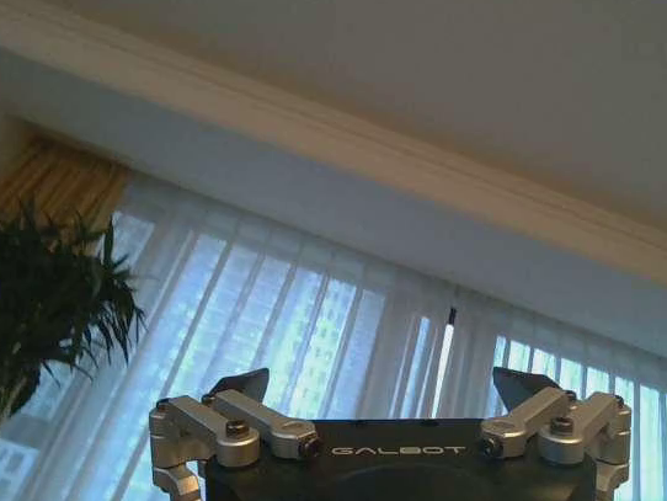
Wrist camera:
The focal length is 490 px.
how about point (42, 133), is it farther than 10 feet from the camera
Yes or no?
No
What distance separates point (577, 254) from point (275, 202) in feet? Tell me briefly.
Straight line: 4.5 feet.
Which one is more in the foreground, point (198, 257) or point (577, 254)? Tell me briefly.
The closer one is point (577, 254).
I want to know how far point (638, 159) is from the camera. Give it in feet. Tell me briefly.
It's roughly 5.6 feet from the lens.
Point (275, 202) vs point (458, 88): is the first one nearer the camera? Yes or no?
No
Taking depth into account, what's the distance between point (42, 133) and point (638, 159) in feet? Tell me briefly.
I get 8.9 feet.
